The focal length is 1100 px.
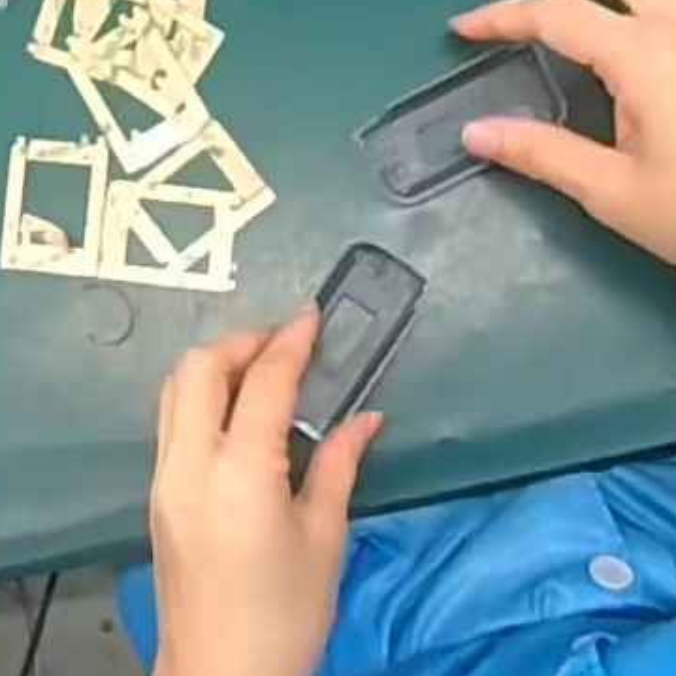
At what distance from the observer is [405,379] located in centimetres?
43.1

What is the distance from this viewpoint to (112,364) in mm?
433

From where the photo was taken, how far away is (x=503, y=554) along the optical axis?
0.530 metres

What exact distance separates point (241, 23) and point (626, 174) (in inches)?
6.37

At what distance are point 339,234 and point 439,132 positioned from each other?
0.180 ft

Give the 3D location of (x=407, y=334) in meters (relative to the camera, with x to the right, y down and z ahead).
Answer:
(0.027, -0.001, 0.431)

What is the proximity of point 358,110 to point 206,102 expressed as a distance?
0.060 m

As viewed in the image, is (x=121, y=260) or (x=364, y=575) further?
(x=364, y=575)

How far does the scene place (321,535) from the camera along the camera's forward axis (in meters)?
0.372

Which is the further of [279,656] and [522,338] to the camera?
[522,338]

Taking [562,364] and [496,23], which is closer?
[496,23]

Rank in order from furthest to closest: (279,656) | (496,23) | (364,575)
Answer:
1. (364,575)
2. (496,23)
3. (279,656)

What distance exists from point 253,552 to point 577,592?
21.5 centimetres

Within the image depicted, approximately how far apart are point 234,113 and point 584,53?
0.137m

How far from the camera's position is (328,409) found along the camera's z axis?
422mm

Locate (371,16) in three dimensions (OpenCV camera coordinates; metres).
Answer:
(0.013, -0.126, 0.434)

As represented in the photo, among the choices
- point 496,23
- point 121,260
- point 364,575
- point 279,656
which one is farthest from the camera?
point 364,575

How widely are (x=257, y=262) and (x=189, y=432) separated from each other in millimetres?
95

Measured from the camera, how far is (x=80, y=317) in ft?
1.427

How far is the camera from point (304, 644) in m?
0.354

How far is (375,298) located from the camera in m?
0.427

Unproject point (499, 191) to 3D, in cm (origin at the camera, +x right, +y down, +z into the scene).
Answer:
(6.2, -5.7, 43.4)

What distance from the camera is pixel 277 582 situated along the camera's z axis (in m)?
0.352
